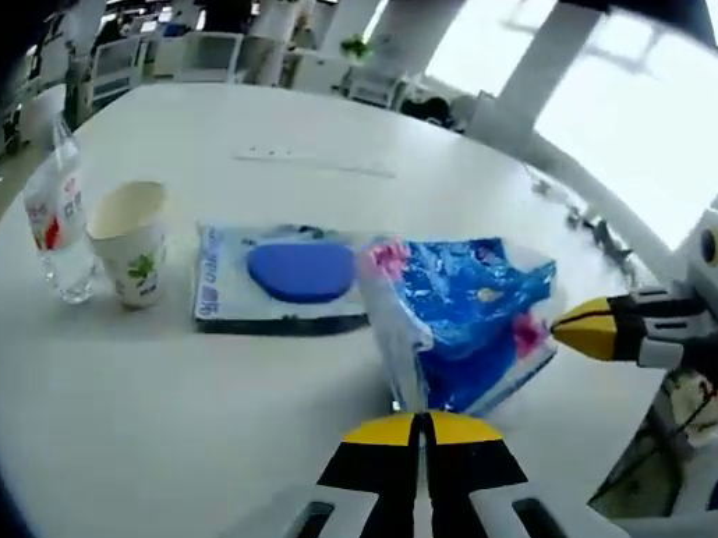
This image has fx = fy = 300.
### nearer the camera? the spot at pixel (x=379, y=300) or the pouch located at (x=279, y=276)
Of the spot at pixel (x=379, y=300) and the pouch located at (x=279, y=276), the shallower in depth is the spot at pixel (x=379, y=300).

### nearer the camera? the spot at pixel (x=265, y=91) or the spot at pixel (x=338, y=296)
Of the spot at pixel (x=265, y=91) and the spot at pixel (x=338, y=296), the shallower in depth is the spot at pixel (x=338, y=296).

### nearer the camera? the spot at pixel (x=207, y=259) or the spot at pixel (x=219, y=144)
Of the spot at pixel (x=207, y=259) and the spot at pixel (x=219, y=144), the shallower in depth is the spot at pixel (x=207, y=259).

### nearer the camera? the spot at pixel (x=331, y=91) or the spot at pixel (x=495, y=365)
Of the spot at pixel (x=331, y=91) and the spot at pixel (x=495, y=365), the shallower in depth is the spot at pixel (x=495, y=365).

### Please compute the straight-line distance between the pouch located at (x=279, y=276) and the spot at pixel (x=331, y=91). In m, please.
The Euclidean distance from the pouch located at (x=279, y=276) to the spot at pixel (x=331, y=91) measures 3.134 metres.

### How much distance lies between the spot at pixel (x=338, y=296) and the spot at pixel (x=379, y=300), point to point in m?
The estimated distance from the spot at pixel (x=379, y=300) to the spot at pixel (x=338, y=296) is 0.136 metres.

